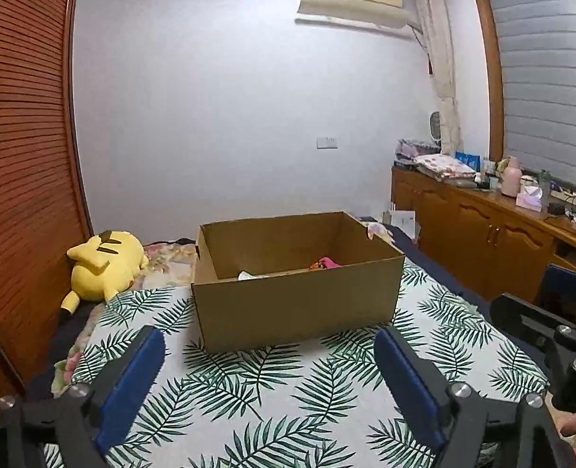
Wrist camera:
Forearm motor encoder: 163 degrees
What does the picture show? An open cardboard box sits on a leaf-patterned surface in a room with a yellow plush toy, wooden cabinets and dark gripper parts in the foreground.
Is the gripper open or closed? The gripper is open.
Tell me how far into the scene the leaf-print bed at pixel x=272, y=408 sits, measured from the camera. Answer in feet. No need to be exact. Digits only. 1
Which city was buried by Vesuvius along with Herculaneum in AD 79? Pompeii
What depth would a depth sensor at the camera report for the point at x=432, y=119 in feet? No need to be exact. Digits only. 7
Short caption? Open box in a room
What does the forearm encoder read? 163 degrees
